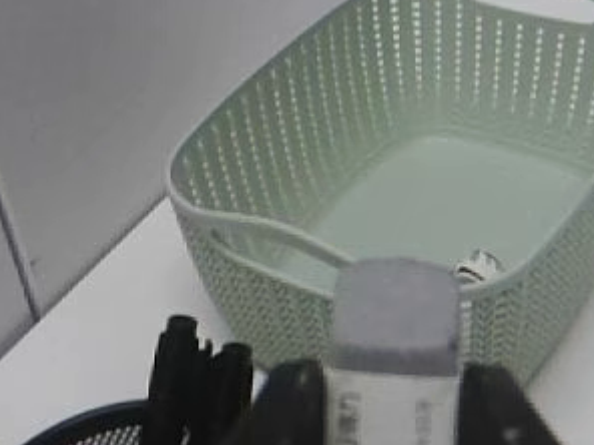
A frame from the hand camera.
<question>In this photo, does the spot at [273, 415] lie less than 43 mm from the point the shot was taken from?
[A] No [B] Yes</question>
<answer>A</answer>
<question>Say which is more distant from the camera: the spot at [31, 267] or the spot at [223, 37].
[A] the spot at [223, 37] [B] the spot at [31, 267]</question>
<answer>A</answer>
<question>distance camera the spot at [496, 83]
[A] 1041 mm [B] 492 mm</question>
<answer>B</answer>
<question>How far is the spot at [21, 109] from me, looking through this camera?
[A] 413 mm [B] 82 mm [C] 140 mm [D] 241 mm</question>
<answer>A</answer>
